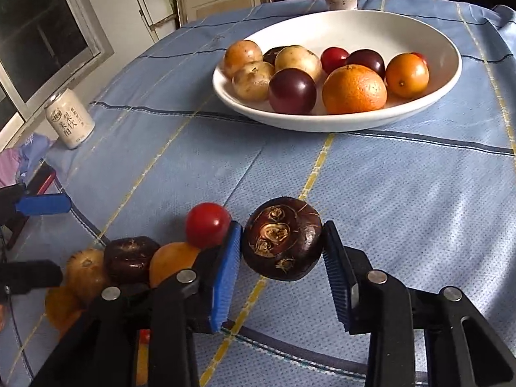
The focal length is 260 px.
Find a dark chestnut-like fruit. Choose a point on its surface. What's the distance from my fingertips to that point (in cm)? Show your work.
Where the fingertips would meet: pixel (285, 234), depth ≈ 12.9 cm
Dark chestnut-like fruit: pixel (282, 241), depth ≈ 10.9 cm
Forward = object depth - fingertip depth = 10.9 - 12.9 = -2.0 cm
Right of the fingertips ≈ -0.1 cm
Down from the fingertips ≈ -0.3 cm
Total distance = sqrt(forward^2 + right^2 + down^2) = sqrt((-2.0)^2 + (-0.1)^2 + (-0.3)^2) = 2.0 cm
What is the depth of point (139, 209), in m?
0.198
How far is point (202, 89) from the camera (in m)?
0.315
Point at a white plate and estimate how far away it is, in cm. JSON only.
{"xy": [391, 34], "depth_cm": 28.3}
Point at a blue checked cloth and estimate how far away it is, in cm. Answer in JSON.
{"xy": [487, 194], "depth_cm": 13.4}
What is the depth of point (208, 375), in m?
0.102
